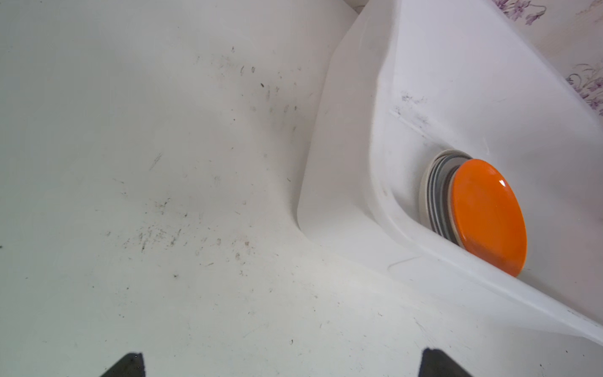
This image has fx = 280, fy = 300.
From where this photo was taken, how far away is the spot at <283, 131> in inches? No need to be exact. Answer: ~13 in
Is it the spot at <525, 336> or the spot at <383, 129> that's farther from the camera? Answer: The spot at <525, 336>
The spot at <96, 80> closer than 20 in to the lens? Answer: Yes
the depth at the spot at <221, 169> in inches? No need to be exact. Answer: ~11 in
